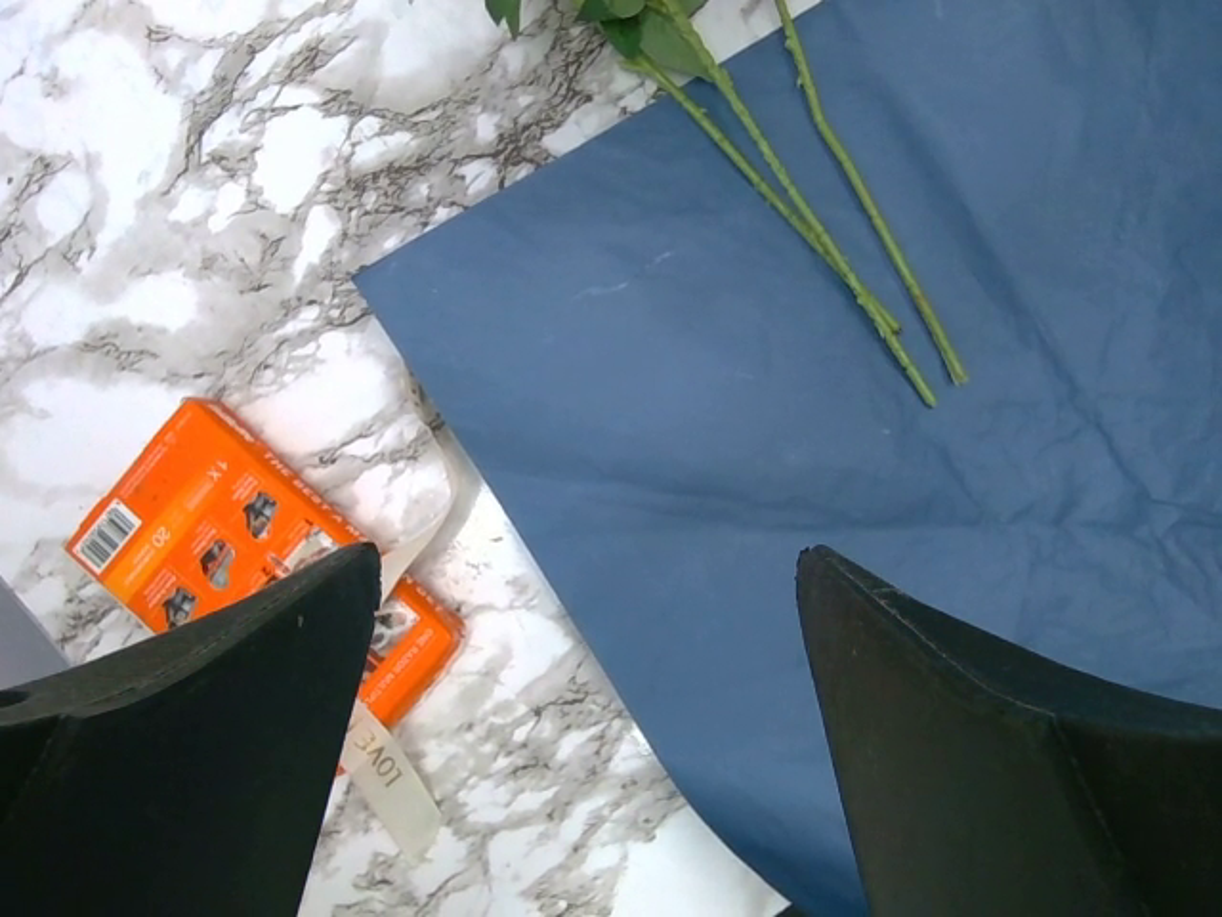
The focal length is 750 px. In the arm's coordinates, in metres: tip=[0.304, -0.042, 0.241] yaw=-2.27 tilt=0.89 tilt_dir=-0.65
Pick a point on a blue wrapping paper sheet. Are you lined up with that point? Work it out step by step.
Blue wrapping paper sheet: at (680, 409)
Spot straight below the gripper: (632, 510)
Offset right in the image ≈ 0.025 m
Offset up in the image ≈ 0.050 m
Image right, in the arm's axes = (cos(yaw), sin(yaw)) = (cos(-2.27), sin(-2.27)) = (-0.644, -0.765)
Image up, in the arm's axes = (-sin(yaw), cos(yaw)) = (0.765, -0.644)
Move = offset right · image right + offset up · image up = 0.025 · (-0.644, -0.765) + 0.050 · (0.765, -0.644) = (0.022, -0.051) m
Target = tip + move = (0.304, -0.042) + (0.022, -0.051) = (0.326, -0.093) m
Length of the move = √(0.022² + (-0.051)²) = 0.056 m
Lined up (within 0.02 m)? 0.056 ≥ 0.02, so no
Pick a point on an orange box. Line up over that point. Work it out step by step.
Orange box: at (210, 516)
Spot straight below the gripper: (632, 510)
Offset right in the image ≈ -0.202 m
Offset up in the image ≈ -0.002 m
Image right, in the arm's axes = (cos(yaw), sin(yaw)) = (cos(-2.27), sin(-2.27)) = (-0.644, -0.765)
Image up, in the arm's axes = (-sin(yaw), cos(yaw)) = (0.765, -0.644)
Move = offset right · image right + offset up · image up = -0.202 · (-0.644, -0.765) + (-0.002) · (0.765, -0.644) = (0.129, 0.156) m
Target = tip + move = (0.304, -0.042) + (0.129, 0.156) = (0.433, 0.114) m
Length of the move = √(0.129² + 0.156²) = 0.202 m
Lined up before moving (within 0.02 m)? 0.202 ≥ 0.02, so no
